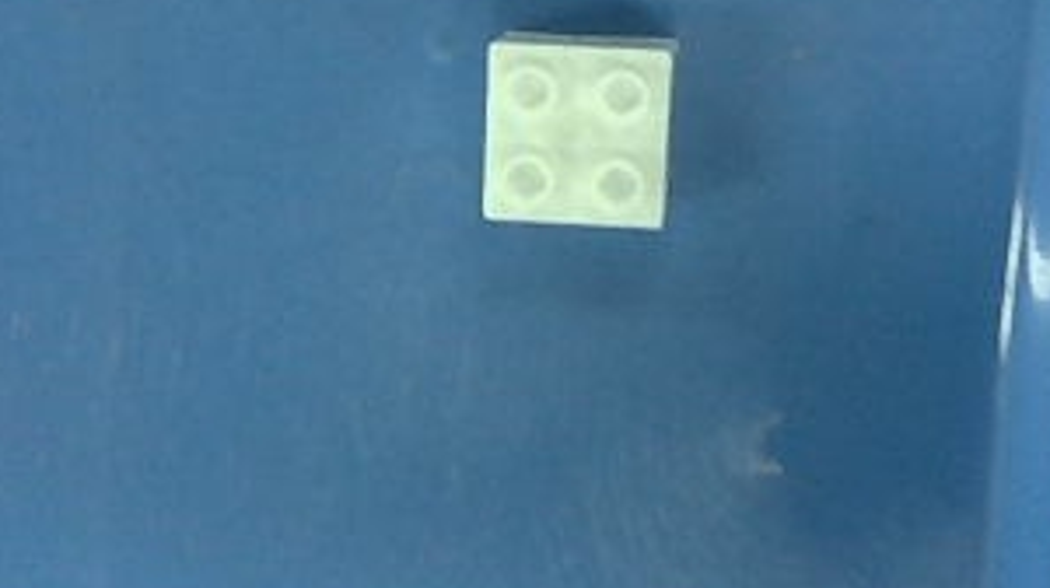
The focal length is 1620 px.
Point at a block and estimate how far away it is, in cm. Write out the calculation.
Pixel: (572, 103)
Opposite edges: (572, 226), (582, 40)
Apparent span = √((582 − 572)² + (226 − 40)²) = 186 px
Real span ≈ 3.3 cm
Depth = focal length × real span ÷ apparent span = 1620 × 3.3 ÷ 186 = 28.7 cm
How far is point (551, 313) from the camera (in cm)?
30.8
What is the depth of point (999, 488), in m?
0.31
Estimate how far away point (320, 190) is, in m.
0.31
